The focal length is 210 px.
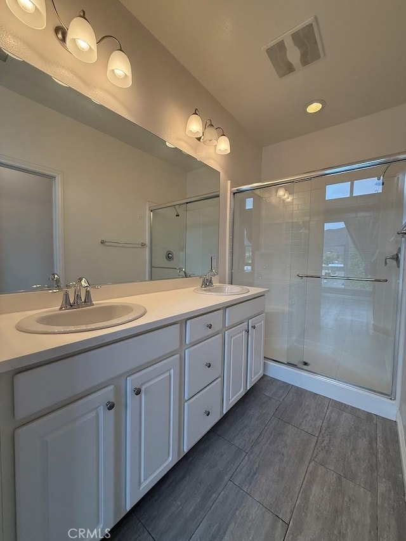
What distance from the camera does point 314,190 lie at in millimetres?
2295

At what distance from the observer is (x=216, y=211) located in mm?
1969

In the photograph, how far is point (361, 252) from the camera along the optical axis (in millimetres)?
2090

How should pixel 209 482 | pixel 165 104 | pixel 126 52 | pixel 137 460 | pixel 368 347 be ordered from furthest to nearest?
pixel 368 347 > pixel 165 104 > pixel 126 52 > pixel 209 482 > pixel 137 460

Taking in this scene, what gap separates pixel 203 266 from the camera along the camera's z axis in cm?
190

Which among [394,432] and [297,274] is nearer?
[394,432]

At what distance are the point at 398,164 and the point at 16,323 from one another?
2.71 m

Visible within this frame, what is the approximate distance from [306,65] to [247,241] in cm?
144

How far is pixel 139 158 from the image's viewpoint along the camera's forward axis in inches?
53.3

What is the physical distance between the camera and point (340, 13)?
1.17 m

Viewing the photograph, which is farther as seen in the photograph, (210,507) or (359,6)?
(359,6)

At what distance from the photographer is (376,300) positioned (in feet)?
6.65

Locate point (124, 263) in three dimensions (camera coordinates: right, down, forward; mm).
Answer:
(-478, -43, 1301)

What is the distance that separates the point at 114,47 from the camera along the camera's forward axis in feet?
3.81

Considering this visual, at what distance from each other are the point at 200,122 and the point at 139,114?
0.46m

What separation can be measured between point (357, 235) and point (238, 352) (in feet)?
5.68

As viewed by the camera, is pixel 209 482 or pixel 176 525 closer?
pixel 176 525

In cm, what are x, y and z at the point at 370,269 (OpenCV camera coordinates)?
(160, -1, 203)

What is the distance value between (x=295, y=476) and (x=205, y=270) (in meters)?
1.41

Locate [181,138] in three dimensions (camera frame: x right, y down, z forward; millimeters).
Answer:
(-158, -981, 1586)

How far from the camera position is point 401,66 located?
58.2 inches

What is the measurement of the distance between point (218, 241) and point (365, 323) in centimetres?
165

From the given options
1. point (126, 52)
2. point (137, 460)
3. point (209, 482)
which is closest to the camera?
point (137, 460)
